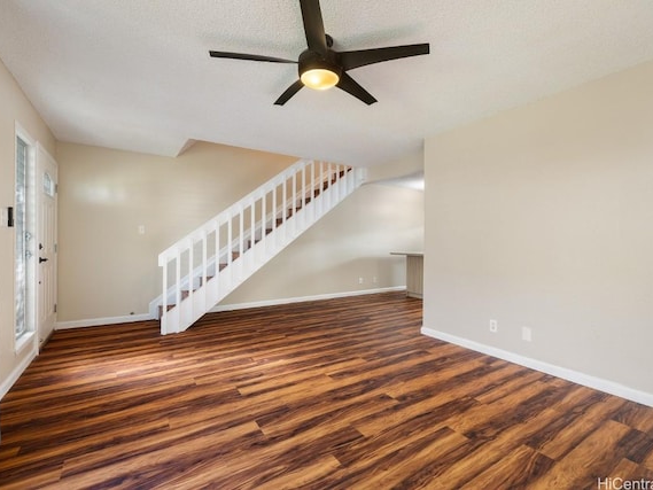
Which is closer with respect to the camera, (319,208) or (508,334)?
(508,334)

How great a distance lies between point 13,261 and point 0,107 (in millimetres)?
1120

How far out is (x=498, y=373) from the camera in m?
2.75

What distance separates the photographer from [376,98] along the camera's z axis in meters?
2.77

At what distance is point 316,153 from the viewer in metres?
4.49

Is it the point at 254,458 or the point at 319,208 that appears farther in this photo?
the point at 319,208

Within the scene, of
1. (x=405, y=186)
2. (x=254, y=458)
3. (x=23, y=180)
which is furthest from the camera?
(x=405, y=186)

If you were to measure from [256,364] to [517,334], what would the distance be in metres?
2.46

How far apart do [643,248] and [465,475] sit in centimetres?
204

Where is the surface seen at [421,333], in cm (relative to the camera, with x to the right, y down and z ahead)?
(117, 109, 389)

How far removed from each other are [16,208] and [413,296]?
5724 millimetres

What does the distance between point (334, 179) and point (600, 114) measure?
381 centimetres

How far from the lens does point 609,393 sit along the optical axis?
2394mm

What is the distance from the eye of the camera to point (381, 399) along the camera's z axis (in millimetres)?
2291

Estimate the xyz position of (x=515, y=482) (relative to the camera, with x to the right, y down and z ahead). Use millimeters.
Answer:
(902, 1132, 1512)

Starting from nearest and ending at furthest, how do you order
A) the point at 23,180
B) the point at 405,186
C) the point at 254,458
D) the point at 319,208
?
the point at 254,458 < the point at 23,180 < the point at 319,208 < the point at 405,186

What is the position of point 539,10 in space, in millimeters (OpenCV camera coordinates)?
(1158, -1269, 1724)

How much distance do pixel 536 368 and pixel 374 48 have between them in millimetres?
2928

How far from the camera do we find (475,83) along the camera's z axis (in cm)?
250

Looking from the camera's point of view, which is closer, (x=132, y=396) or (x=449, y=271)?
(x=132, y=396)

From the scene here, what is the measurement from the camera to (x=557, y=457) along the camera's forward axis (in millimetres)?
1691

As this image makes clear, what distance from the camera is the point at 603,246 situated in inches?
96.3

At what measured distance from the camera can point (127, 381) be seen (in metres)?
2.57
